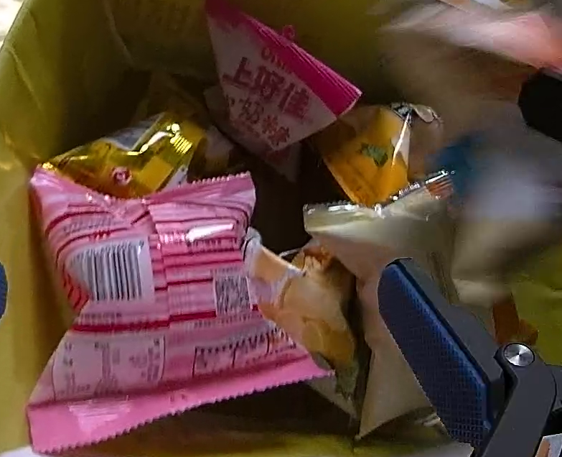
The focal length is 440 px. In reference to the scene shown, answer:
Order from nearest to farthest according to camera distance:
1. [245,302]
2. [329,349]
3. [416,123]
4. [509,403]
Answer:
[509,403], [245,302], [329,349], [416,123]

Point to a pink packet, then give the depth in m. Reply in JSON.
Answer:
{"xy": [151, 306], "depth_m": 0.149}

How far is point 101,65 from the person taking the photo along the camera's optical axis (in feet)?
0.785

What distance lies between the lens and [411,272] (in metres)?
0.107

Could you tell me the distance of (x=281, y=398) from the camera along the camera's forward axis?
254 millimetres

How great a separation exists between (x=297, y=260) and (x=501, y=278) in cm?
10.6

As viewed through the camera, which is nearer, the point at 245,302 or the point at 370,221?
the point at 245,302

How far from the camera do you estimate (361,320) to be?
8.09 inches

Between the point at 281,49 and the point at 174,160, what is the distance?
0.260 ft

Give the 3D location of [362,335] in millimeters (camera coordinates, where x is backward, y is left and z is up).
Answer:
(-208, -40, -52)

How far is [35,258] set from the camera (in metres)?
0.167

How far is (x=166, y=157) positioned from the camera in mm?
217

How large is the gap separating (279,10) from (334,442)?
238 millimetres

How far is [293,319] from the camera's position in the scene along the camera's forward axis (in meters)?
0.204

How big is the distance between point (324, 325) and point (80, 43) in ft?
0.627

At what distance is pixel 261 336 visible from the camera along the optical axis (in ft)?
0.553

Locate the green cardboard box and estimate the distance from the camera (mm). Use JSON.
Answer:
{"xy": [9, 96], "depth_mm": 145}

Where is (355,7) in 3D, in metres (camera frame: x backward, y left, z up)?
(-0.233, -0.048, 0.125)

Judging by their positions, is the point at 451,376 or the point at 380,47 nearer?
the point at 451,376
